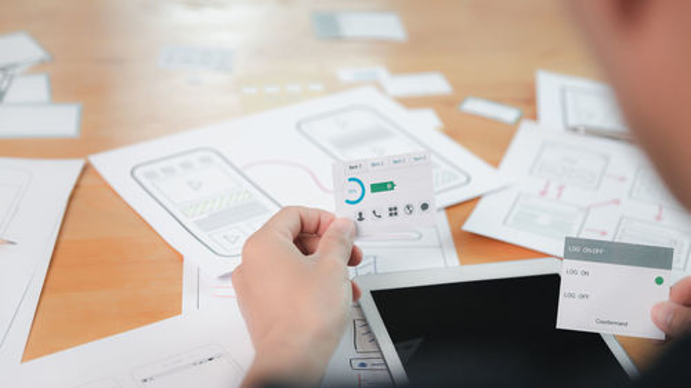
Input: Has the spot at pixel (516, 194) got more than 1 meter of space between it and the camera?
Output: no
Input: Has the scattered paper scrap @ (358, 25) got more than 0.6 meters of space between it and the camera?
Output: yes
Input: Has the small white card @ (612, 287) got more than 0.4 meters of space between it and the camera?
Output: yes
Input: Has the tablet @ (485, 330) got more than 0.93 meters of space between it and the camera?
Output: no
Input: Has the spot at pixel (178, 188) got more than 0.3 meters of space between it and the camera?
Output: yes
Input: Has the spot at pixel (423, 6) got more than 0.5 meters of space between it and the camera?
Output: yes
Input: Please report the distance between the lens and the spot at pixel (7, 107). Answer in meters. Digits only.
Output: 0.83
